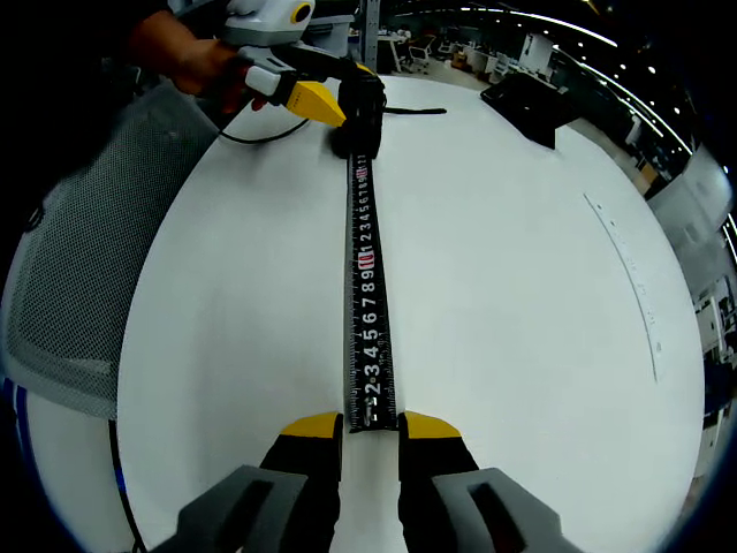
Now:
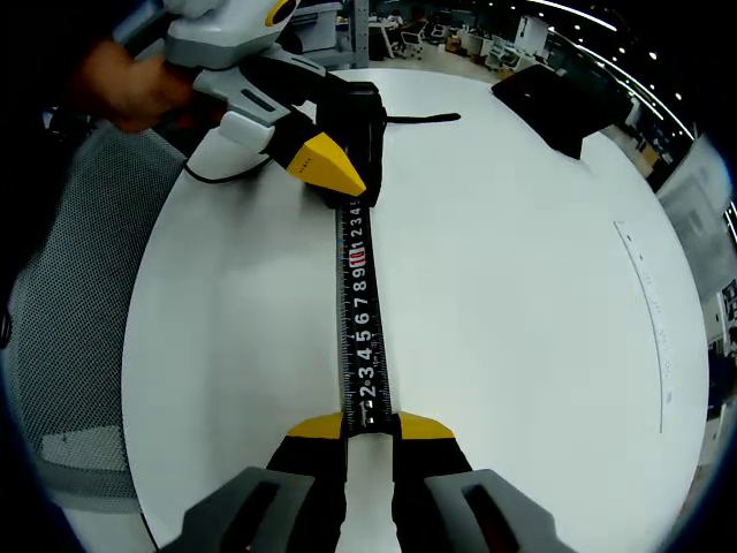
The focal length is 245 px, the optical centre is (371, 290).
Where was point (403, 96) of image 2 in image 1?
[402, 94]
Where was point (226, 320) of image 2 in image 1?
[249, 228]
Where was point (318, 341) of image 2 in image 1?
[325, 239]
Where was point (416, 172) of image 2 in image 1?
[407, 144]
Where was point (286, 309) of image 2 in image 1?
[302, 219]
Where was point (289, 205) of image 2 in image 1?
[309, 158]
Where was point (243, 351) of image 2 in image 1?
[261, 248]
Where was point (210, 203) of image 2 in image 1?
[241, 157]
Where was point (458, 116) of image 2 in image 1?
[445, 111]
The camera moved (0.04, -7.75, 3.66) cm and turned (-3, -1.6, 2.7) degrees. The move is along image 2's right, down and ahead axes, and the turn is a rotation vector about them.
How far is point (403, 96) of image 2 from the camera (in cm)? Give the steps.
In image 1: (402, 94)
Lens distortion: too large to triangulate
Estimated depth: about 26.2 cm
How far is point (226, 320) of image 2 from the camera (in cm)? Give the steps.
In image 1: (249, 228)
Lens distortion: too large to triangulate
Estimated depth: about 14.6 cm
